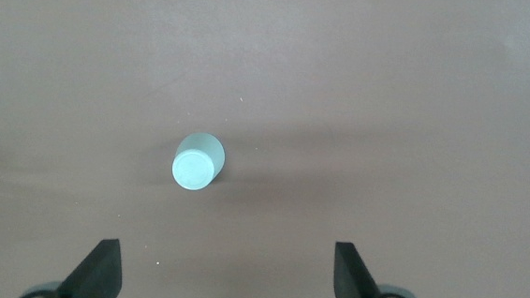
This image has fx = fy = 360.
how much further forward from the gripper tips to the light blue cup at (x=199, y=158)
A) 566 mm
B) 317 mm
B
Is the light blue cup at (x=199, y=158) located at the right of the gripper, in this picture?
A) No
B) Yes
A
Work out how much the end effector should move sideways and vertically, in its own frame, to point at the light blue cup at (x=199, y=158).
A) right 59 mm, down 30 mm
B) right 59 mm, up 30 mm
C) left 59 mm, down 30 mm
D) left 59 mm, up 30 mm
C
